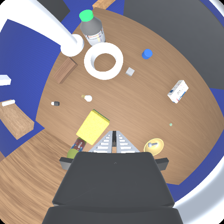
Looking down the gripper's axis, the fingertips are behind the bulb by 183 millimeters.
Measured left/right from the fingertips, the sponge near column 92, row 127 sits 73 millimeters to the left.
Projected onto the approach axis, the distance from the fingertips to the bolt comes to 184 millimeters.
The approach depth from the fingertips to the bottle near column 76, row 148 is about 131 millimeters.
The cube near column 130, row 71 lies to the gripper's right.
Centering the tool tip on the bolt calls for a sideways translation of 154 millimeters to the right.
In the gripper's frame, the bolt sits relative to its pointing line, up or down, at 147 millimeters down.
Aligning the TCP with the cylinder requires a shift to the right.
